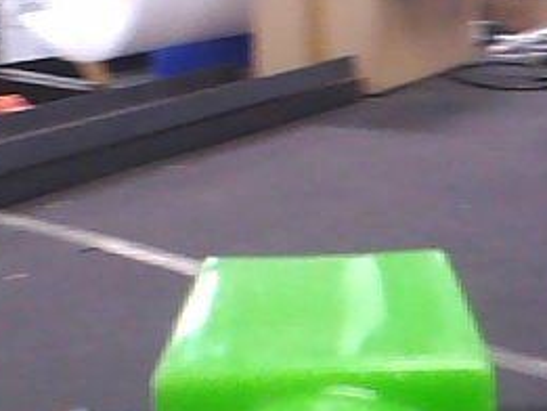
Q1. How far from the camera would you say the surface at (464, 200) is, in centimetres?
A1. 130.6 centimetres.

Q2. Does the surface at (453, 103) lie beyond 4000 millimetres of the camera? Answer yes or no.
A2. No.

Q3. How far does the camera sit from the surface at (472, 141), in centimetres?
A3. 160.1 centimetres.

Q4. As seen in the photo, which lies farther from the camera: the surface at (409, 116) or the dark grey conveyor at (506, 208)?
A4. The surface at (409, 116).

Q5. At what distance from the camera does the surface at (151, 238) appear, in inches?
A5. 48.5 inches.

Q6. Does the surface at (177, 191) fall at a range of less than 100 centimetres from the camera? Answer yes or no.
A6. No.

